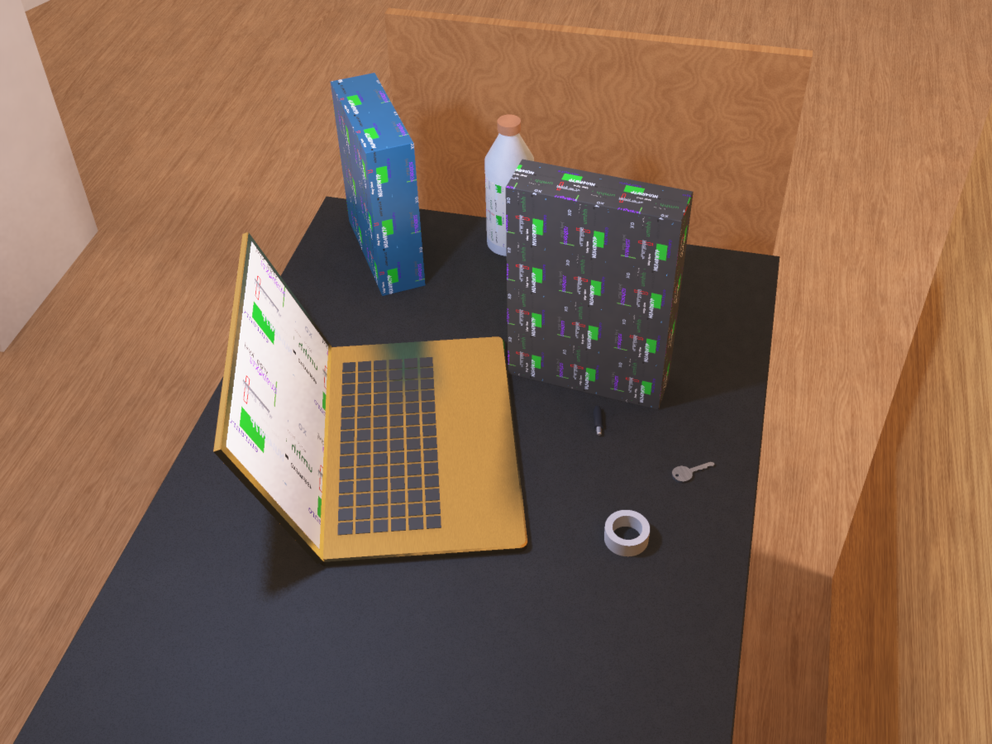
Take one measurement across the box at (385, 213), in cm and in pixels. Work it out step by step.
Physical size: about 28.3 cm
Endpoints: (366, 74), (396, 292)
Size in the image = sqrt((396 - 366)^2 + (292 - 74)^2) = 220 px
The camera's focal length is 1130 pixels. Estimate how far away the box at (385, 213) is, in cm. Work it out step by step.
Depth = focal length * physical size / size in the image = 1130 * 28.3 / 220 = 145.4 cm
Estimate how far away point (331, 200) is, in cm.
165.5
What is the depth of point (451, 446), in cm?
129.8
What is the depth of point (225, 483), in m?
1.281
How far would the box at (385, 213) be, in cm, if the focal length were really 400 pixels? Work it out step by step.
Depth = focal length * physical size / size in the image = 400 * 28.3 / 220 = 51.5 cm
